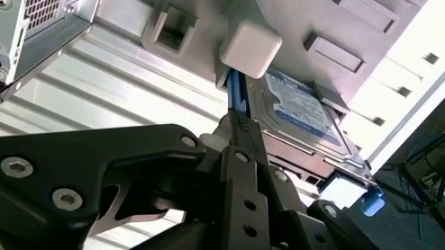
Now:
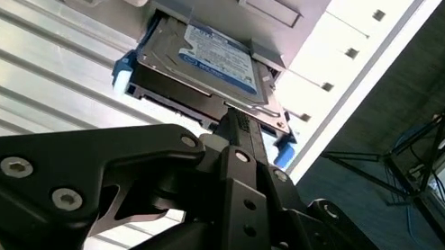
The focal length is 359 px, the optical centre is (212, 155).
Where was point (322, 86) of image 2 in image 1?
[373, 120]
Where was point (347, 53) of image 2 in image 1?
[399, 91]
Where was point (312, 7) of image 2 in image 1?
[374, 54]
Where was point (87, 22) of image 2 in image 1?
[162, 65]
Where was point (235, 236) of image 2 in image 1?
on the gripper
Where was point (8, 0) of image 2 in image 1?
[90, 45]
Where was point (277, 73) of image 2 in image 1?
[343, 115]
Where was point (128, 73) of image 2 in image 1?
hidden
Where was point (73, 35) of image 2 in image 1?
[147, 76]
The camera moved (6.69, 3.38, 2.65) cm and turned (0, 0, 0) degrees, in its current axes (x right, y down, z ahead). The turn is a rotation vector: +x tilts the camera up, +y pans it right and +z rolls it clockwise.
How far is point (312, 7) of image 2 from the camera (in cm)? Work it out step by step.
Match in image 1: (374, 54)
Lens distortion: small
With the camera's turn undone = (374, 54) rotated by (0, 0, 0) degrees = (374, 54)
Parallax in x = 374 - 312 = 62 px
Pixels from centre = 374 - 212 = 162 px
Depth = (focal length * move right - pixels from centre * move ahead) / parallax = (359 * 6.69 - 162 * 2.65) / 62 = (2401.71 - 429.3) / 62 = 1972.41 / 62 = 31.8 cm
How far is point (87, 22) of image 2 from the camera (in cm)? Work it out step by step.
Match in image 1: (162, 65)
Lens distortion: small
With the camera's turn undone = (162, 65) rotated by (0, 0, 0) degrees = (162, 65)
Parallax in x = 162 - 87 = 75 px
Pixels from centre = 162 - 212 = -50 px
Depth = (focal length * move right - pixels from centre * move ahead) / parallax = (359 * 6.69 - (-50) * 2.65) / 75 = (2401.71 - (-132.5)) / 75 = 2534.21 / 75 = 33.8 cm
